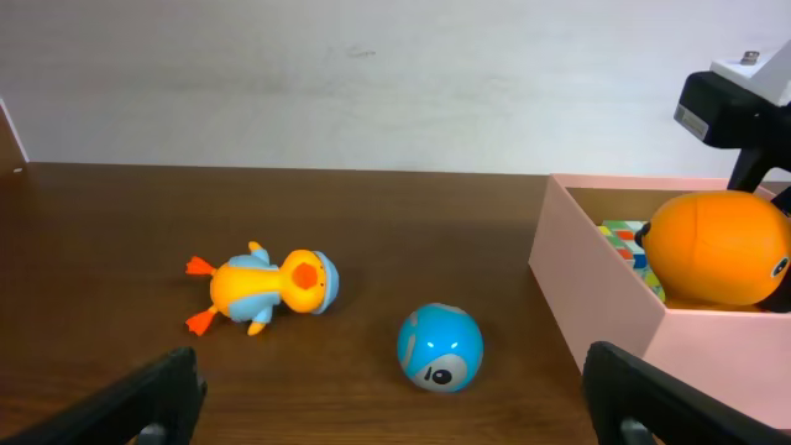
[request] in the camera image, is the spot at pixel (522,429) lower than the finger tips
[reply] Yes
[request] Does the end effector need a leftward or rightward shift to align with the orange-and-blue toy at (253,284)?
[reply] Left
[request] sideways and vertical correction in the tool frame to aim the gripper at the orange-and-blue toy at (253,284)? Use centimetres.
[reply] 11.1 centimetres to the left and 10.8 centimetres down
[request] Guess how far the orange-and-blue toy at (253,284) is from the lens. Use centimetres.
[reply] ~31.2 centimetres
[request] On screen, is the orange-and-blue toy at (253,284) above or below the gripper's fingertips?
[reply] Above
